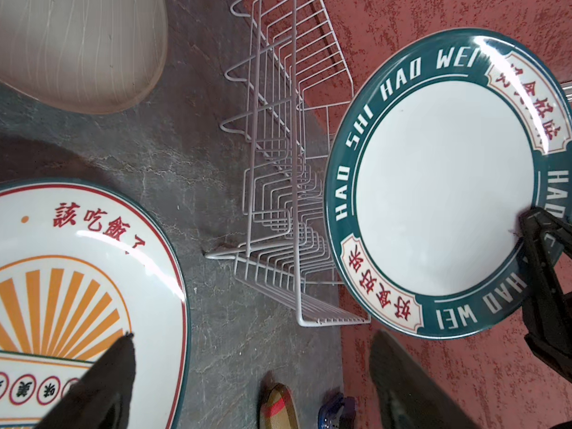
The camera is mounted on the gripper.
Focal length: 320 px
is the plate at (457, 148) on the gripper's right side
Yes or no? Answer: Yes.
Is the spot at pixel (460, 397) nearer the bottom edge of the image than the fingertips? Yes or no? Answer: Yes.
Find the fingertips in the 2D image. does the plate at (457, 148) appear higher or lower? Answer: In the 2D image, the plate at (457, 148) appears higher than the fingertips.
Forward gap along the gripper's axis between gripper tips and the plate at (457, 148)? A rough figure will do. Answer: 13 cm in the pointing direction.
